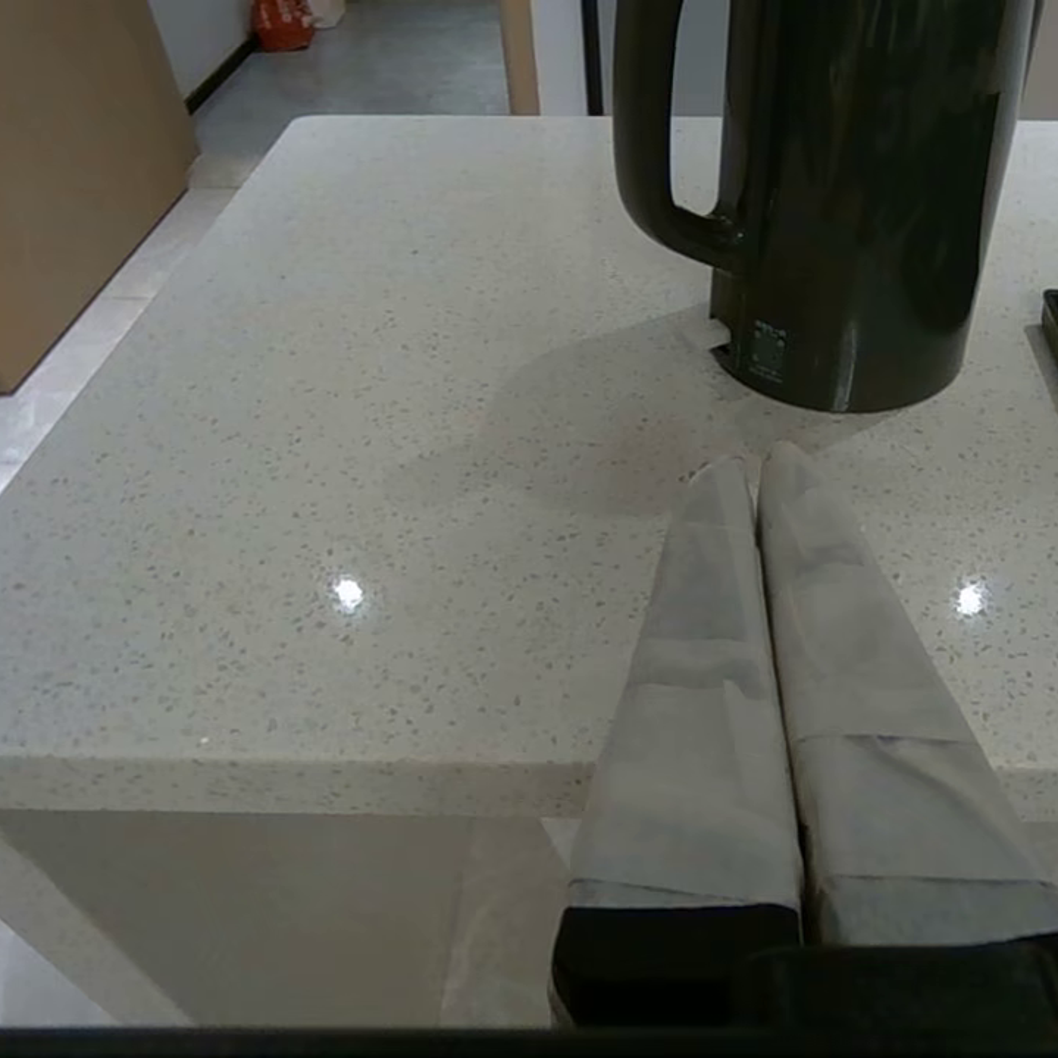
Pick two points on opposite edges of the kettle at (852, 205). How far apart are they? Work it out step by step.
Actual span ~ 16.8 cm
Endpoints: (625, 205), (995, 205)
Span in pixels = 995 - 625 = 370 px
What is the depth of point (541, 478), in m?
0.446
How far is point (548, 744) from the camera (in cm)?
34.1
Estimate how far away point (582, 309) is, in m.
0.558
